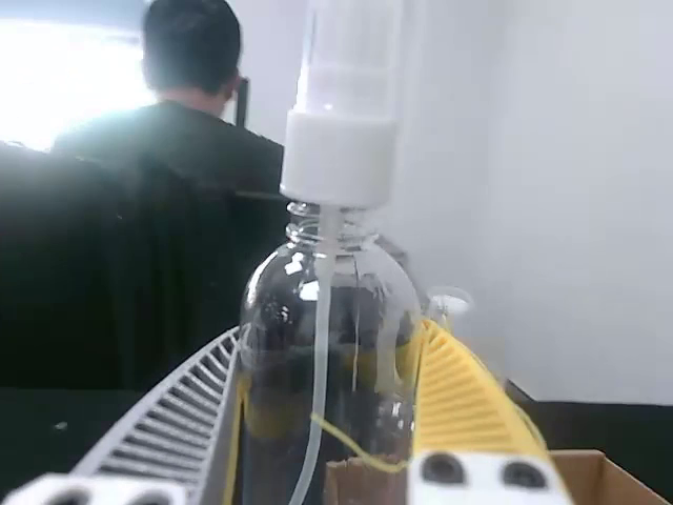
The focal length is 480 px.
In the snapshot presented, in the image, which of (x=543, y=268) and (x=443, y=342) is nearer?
(x=443, y=342)

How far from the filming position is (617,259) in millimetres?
903

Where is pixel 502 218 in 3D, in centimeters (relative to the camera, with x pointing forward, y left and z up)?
(129.1, -48.0, 7.7)

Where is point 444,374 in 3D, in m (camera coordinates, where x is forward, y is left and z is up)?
(0.106, -0.027, -0.028)

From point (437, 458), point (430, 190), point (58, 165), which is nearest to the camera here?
point (437, 458)

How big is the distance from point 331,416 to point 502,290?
1261 millimetres

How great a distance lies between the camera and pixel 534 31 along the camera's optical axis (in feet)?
3.94

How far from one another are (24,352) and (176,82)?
0.48m

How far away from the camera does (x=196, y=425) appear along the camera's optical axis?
0.299ft

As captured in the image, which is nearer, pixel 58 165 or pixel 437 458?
pixel 437 458

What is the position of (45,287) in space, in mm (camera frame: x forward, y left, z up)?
(548, 317, -46)

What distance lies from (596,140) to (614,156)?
6.3cm

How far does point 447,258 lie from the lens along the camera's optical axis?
157.4cm

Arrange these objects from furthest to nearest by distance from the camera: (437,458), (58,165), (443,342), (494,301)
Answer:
(494,301) → (58,165) → (443,342) → (437,458)

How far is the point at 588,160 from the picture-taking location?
3.266 ft

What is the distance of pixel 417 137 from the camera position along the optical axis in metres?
1.76

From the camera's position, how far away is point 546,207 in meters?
1.12

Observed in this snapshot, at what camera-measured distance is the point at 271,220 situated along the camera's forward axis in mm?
633

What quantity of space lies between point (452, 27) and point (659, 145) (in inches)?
36.66

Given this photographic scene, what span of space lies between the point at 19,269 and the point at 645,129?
1.00 metres

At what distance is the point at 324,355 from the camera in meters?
0.10

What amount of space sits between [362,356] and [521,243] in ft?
3.94

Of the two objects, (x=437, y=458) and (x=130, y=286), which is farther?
(x=130, y=286)
